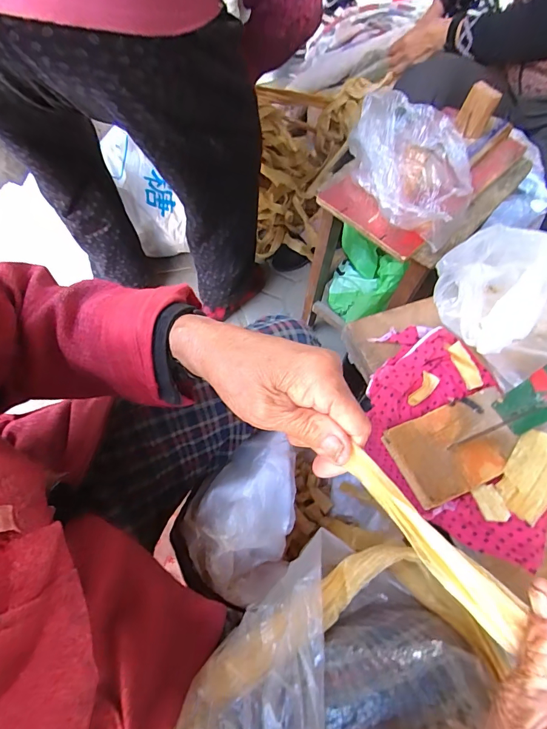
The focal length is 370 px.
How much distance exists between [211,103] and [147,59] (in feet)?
0.335

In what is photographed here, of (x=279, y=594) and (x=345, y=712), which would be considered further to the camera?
(x=279, y=594)

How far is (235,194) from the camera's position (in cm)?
61.7

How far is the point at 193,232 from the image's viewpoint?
68.8 centimetres

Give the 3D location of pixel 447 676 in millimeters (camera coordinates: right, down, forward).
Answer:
(127, 228, 273)

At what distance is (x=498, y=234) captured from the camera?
34.5cm

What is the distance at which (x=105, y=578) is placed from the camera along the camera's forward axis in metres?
0.325

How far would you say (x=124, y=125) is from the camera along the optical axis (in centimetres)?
43.6

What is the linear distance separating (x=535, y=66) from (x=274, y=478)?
0.971m

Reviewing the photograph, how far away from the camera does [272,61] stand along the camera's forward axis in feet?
2.145

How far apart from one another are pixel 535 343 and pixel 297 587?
32.1 centimetres

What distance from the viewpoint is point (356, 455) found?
0.212m

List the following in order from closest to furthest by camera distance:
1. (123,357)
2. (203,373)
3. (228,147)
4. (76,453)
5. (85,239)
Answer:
1. (203,373)
2. (123,357)
3. (76,453)
4. (228,147)
5. (85,239)

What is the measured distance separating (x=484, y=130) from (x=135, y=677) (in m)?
0.856

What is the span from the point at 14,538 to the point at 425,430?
33.7cm

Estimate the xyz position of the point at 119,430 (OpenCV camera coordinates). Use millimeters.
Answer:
(-160, 68, 386)

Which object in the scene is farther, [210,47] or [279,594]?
[210,47]

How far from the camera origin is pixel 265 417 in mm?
210

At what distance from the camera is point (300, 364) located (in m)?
0.212

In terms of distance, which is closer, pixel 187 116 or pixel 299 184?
pixel 187 116

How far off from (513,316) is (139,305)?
312mm

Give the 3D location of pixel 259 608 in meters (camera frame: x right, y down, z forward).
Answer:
(-0.012, 0.211, 0.323)

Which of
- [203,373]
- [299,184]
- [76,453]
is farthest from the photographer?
[299,184]
